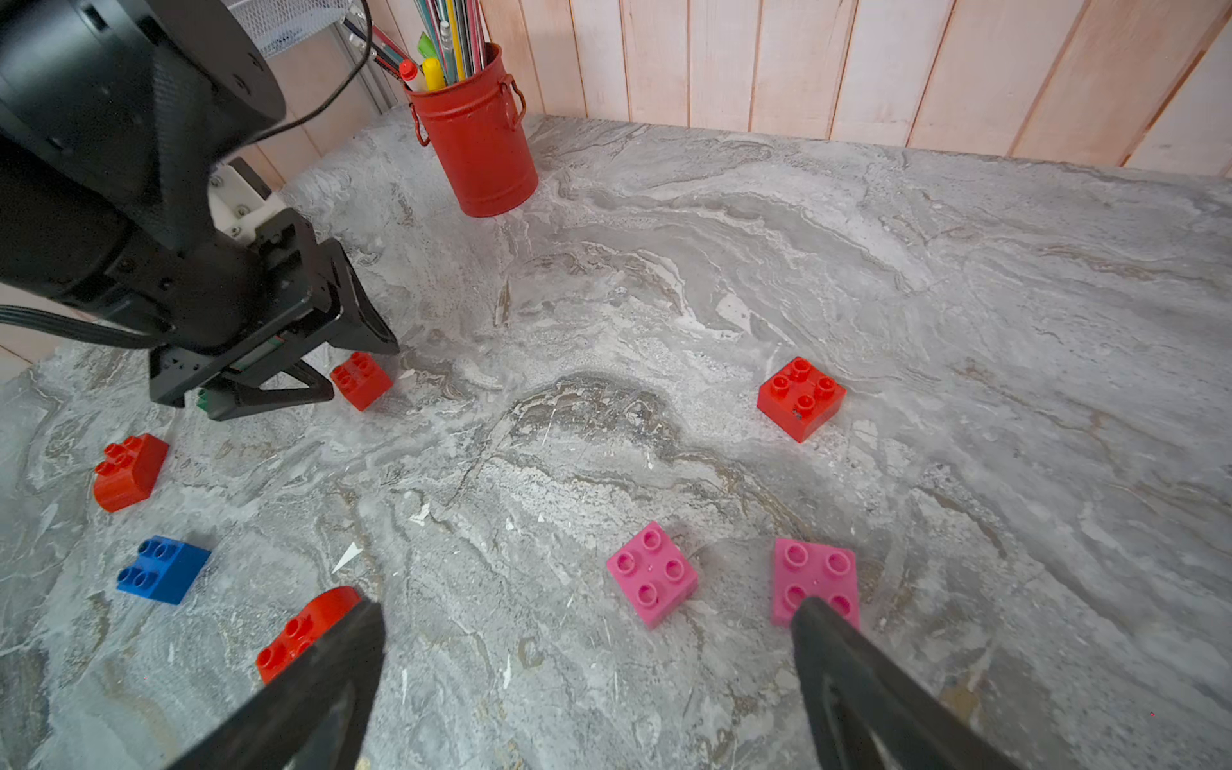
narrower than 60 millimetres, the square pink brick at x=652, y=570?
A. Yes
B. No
A

